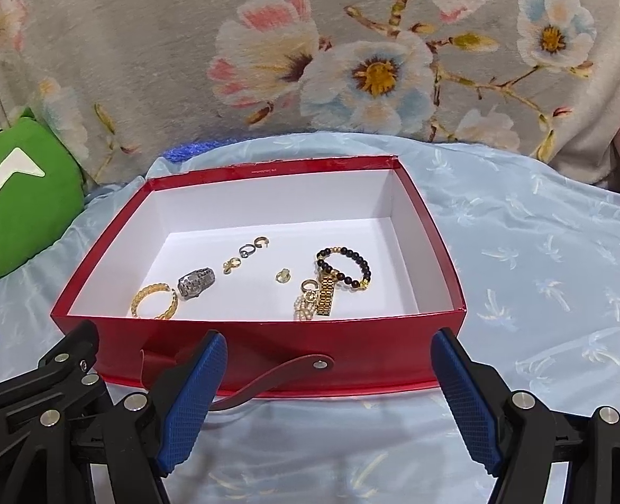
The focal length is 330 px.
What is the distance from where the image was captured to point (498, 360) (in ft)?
0.804

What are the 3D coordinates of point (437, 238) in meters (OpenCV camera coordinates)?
(0.102, -0.011, 0.250)

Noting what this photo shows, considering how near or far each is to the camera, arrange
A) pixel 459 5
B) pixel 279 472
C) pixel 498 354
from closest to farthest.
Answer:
pixel 279 472 → pixel 498 354 → pixel 459 5

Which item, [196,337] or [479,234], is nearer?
[196,337]

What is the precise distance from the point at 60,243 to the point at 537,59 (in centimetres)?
86.3

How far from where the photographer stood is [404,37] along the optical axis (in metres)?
0.386

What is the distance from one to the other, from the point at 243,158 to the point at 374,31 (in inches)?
11.23

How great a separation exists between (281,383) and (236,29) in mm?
455

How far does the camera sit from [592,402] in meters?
0.184

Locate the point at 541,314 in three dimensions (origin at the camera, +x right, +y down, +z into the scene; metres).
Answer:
(0.239, 0.066, 0.275)

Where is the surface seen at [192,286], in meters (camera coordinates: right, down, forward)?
(-0.129, 0.037, 0.341)

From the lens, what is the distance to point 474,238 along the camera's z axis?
380 mm

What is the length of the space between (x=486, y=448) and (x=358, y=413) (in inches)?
7.14

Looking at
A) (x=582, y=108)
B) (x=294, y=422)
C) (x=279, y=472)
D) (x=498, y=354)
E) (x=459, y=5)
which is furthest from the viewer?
(x=582, y=108)

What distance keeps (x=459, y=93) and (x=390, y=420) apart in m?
0.483

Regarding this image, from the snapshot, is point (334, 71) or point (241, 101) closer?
point (334, 71)

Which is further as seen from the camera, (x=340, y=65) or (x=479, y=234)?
(x=340, y=65)

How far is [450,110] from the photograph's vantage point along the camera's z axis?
47.6cm

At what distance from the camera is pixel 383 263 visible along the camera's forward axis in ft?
1.181

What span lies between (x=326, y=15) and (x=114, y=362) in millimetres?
486

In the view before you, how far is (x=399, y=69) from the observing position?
427mm

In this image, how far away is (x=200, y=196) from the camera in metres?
0.411

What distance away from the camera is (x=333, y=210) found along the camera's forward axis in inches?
16.60
